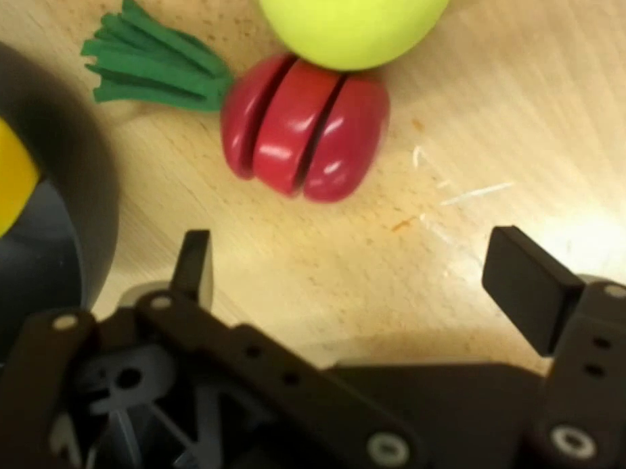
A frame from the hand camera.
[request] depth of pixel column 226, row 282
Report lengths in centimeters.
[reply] 26.6 cm.
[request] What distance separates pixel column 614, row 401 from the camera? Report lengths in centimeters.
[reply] 7.7 cm.
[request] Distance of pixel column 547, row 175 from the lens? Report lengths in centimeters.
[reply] 19.7 cm.
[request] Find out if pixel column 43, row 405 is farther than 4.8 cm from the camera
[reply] Yep.
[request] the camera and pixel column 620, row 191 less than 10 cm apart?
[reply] Nope.
